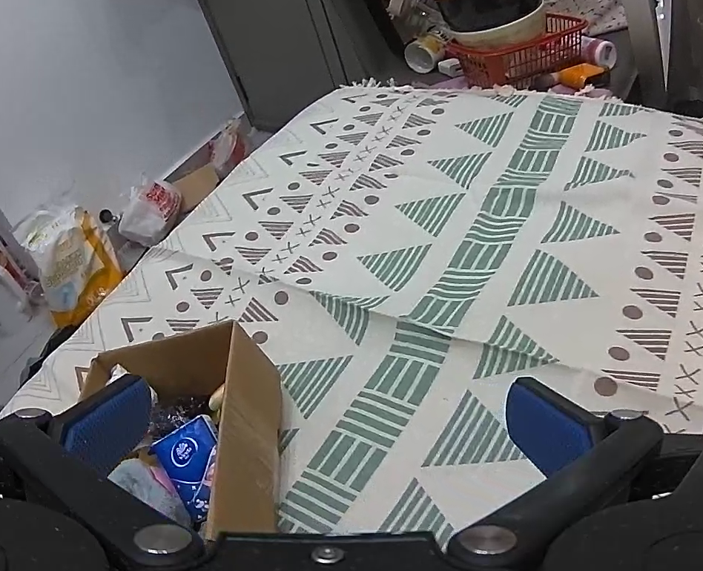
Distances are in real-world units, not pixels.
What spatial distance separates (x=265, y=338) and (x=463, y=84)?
20.70 inches

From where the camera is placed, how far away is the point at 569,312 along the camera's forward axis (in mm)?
439

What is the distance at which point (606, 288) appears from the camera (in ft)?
1.46

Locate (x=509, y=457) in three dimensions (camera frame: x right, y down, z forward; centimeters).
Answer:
(11.4, 12.4, 37.5)

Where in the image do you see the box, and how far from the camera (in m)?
[247,388], 0.406 m

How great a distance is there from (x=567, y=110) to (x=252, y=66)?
1328mm

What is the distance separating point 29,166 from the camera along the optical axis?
1312 millimetres

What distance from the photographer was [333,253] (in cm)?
60.2

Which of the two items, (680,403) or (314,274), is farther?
(314,274)

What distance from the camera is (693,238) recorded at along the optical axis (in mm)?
449

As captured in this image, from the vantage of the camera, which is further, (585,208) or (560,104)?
(560,104)

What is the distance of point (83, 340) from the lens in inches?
24.42

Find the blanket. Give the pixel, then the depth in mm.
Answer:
[496,231], 544 mm

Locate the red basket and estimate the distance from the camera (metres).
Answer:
(525, 57), 0.711 metres

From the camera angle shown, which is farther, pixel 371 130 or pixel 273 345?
pixel 371 130

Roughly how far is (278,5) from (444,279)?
127.0cm

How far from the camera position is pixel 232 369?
1.296 ft

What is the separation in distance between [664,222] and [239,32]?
1535 mm

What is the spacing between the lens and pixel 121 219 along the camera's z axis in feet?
5.03

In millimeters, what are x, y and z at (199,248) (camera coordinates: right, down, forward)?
(-193, -46, 685)
